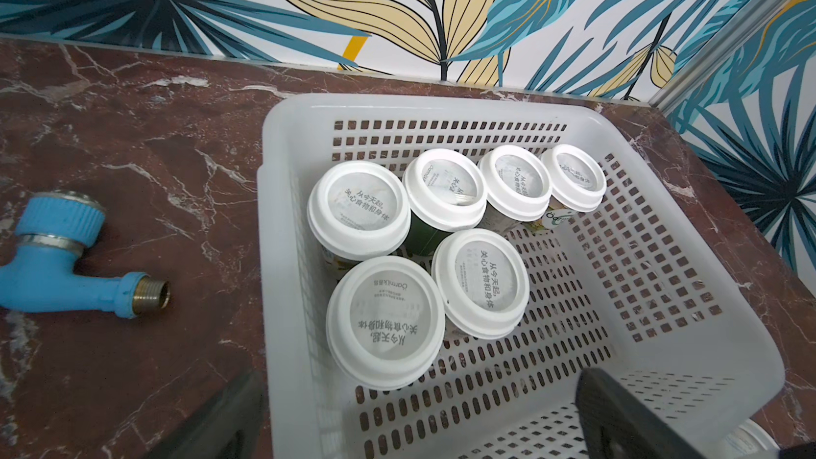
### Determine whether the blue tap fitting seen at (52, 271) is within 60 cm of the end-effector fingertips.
Yes.

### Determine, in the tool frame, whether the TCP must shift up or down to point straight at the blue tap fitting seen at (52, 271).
Down.

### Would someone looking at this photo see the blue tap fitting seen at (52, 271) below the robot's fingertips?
No.

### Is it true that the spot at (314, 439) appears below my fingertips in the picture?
Yes.

